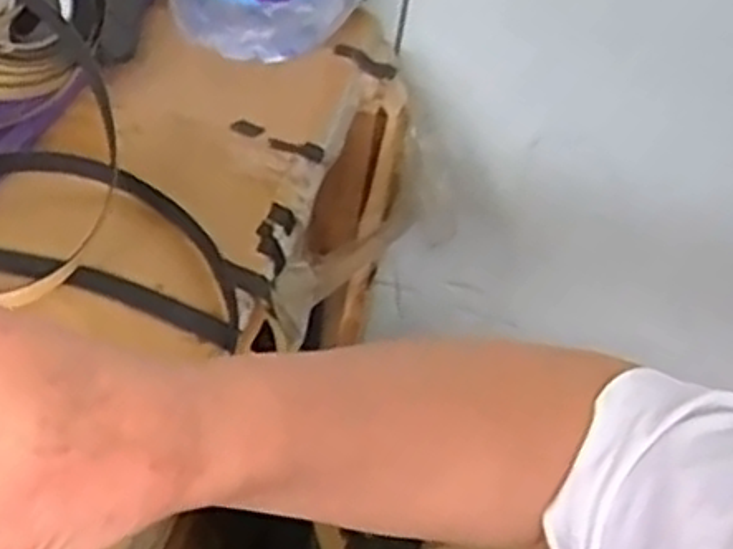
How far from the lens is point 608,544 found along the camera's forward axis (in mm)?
340

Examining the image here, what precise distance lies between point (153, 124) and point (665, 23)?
0.54 metres

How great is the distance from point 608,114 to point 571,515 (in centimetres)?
82.5

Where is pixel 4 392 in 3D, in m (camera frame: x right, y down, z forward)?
(-0.076, 0.025, 0.210)

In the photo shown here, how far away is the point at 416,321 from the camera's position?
95.6 cm

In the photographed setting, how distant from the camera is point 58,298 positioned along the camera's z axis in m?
0.50

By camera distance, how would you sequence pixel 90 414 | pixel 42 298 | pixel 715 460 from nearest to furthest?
pixel 90 414
pixel 715 460
pixel 42 298

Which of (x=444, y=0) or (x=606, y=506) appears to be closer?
(x=606, y=506)

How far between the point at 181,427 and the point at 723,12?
82.4 cm

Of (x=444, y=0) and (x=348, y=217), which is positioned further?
(x=444, y=0)

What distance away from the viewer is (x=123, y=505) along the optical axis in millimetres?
223

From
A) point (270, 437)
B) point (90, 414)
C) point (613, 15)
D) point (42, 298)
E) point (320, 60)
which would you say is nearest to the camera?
point (90, 414)

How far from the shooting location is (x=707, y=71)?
1.02 metres

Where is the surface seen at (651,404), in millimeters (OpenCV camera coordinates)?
(93, 43, 351)

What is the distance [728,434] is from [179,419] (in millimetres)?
187

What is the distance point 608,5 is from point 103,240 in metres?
0.60

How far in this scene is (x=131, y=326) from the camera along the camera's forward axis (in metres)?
0.51

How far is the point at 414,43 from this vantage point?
3.511 feet

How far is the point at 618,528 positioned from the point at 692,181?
918 millimetres

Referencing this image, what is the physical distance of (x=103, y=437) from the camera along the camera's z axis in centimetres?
22.1

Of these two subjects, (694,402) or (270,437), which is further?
(694,402)

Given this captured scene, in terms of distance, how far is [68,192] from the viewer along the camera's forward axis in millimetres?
550

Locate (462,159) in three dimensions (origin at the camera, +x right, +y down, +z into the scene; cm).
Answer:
(7.5, -9.2, 84.2)
